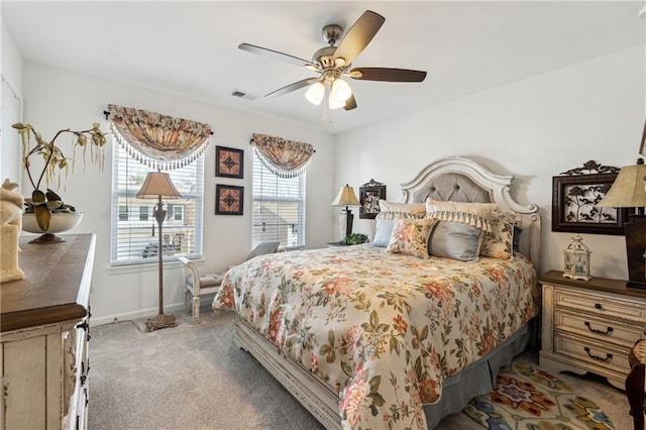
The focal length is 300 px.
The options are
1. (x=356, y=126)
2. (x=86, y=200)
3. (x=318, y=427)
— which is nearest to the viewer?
(x=318, y=427)

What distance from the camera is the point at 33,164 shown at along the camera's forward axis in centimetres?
280

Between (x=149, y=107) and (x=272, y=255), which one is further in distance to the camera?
(x=149, y=107)

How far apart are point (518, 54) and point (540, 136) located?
2.76 feet

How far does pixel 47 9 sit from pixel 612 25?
3.99m

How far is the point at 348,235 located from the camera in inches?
171

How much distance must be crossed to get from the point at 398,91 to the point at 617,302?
2.65 meters

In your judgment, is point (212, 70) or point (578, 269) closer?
point (578, 269)

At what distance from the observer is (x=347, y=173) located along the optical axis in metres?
4.98

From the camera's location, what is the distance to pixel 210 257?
384 centimetres

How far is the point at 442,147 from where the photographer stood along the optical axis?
370 cm

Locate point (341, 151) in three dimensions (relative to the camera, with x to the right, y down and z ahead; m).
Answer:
(0.32, -1.08, 5.10)

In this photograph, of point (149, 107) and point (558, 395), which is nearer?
point (558, 395)

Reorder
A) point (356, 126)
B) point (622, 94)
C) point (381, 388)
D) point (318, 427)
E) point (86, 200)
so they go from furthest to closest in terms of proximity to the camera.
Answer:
1. point (356, 126)
2. point (86, 200)
3. point (622, 94)
4. point (318, 427)
5. point (381, 388)

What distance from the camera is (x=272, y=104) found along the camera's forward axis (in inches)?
150

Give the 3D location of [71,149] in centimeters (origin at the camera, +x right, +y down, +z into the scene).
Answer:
(-252, -65, 297)

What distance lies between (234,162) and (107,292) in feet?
6.79

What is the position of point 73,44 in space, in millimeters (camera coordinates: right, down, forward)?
(-2083, -1418, 2477)

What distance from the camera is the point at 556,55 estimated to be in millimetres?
2549

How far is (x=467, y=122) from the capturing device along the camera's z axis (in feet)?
11.3

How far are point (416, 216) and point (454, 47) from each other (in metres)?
1.53

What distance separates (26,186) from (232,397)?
2.70 m

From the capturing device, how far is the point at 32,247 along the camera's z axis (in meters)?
1.30
